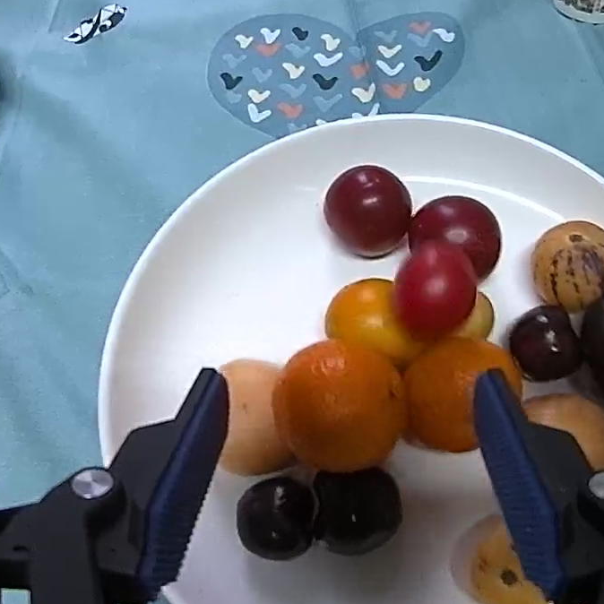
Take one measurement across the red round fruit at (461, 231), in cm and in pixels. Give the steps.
True span ≈ 3.8 cm
Endpoints: (417, 211), (500, 249)
Apparent span = sqrt((500 - 417)^2 + (249 - 211)^2) = 91 px
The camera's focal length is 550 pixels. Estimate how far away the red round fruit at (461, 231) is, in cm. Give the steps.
Depth = focal length * true span / apparent span = 550 * 3.8 / 91 = 23.0 cm
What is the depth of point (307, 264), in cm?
24.9
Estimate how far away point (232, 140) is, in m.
0.30
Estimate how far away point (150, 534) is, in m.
0.07
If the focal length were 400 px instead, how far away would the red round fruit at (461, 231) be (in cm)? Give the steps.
Depth = focal length * true span / apparent span = 400 * 3.8 / 91 = 16.7 cm
